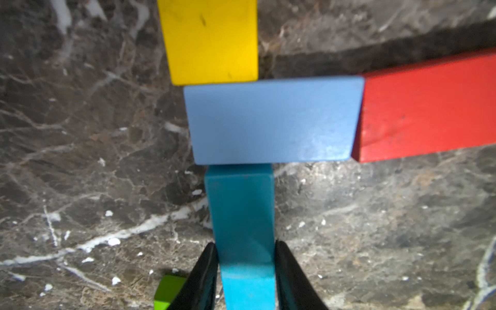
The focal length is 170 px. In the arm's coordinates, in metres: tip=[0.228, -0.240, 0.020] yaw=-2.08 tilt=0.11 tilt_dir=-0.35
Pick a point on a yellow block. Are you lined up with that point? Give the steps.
Yellow block: pixel (212, 40)
Going straight down, the gripper lands at: (243, 248)
Offset right in the image ≈ -0.009 m
Offset up in the image ≈ 0.091 m
Image right, in the arm's axes = (cos(yaw), sin(yaw)) = (cos(-2.08), sin(-2.08)) = (-0.487, -0.873)
Image up, in the arm's axes = (-sin(yaw), cos(yaw)) = (0.873, -0.487)
Move = offset right × image right + offset up × image up = -0.009 × (-0.487, -0.873) + 0.091 × (0.873, -0.487) = (0.084, -0.036) m
Target = tip + move = (0.228, -0.240) + (0.084, -0.036) = (0.312, -0.276) m
Distance to move = √(0.084² + (-0.036)²) = 0.091 m
Lined up (within 0.02 m)? 0.091 ≥ 0.02, so no
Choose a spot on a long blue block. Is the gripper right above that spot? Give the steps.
Long blue block: pixel (241, 214)
Going straight down, the gripper lands at: (243, 248)
Offset right in the image ≈ -0.001 m
Offset up in the image ≈ 0.028 m
Image right, in the arm's axes = (cos(yaw), sin(yaw)) = (cos(-2.08), sin(-2.08)) = (-0.487, -0.873)
Image up, in the arm's axes = (-sin(yaw), cos(yaw)) = (0.873, -0.487)
Move = offset right × image right + offset up × image up = -0.001 × (-0.487, -0.873) + 0.028 × (0.873, -0.487) = (0.025, -0.013) m
Target = tip + move = (0.228, -0.240) + (0.025, -0.013) = (0.253, -0.253) m
Distance to move = √(0.025² + (-0.013)²) = 0.028 m
Lined up (within 0.02 m)? 0.028 ≥ 0.02, so no
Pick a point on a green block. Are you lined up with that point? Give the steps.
Green block: pixel (169, 289)
Going straight down, the gripper lands at: (243, 248)
Offset right in the image ≈ -0.046 m
Offset up in the image ≈ -0.032 m
Image right, in the arm's axes = (cos(yaw), sin(yaw)) = (cos(-2.08), sin(-2.08)) = (-0.487, -0.873)
Image up, in the arm's axes = (-sin(yaw), cos(yaw)) = (0.873, -0.487)
Move = offset right × image right + offset up × image up = -0.046 × (-0.487, -0.873) + (-0.032) × (0.873, -0.487) = (-0.006, 0.056) m
Target = tip + move = (0.228, -0.240) + (-0.006, 0.056) = (0.222, -0.184) m
Distance to move = √((-0.006)² + 0.056²) = 0.056 m
Lined up (within 0.02 m)? 0.056 ≥ 0.02, so no
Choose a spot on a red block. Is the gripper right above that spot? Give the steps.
Red block: pixel (429, 112)
Going straight down, the gripper lands at: (243, 248)
Offset right in the image ≈ 0.063 m
Offset up in the image ≈ 0.070 m
Image right, in the arm's axes = (cos(yaw), sin(yaw)) = (cos(-2.08), sin(-2.08)) = (-0.487, -0.873)
Image up, in the arm's axes = (-sin(yaw), cos(yaw)) = (0.873, -0.487)
Move = offset right × image right + offset up × image up = 0.063 × (-0.487, -0.873) + 0.070 × (0.873, -0.487) = (0.030, -0.089) m
Target = tip + move = (0.228, -0.240) + (0.030, -0.089) = (0.258, -0.329) m
Distance to move = √(0.030² + (-0.089)²) = 0.094 m
Lined up (within 0.02 m)? 0.094 ≥ 0.02, so no
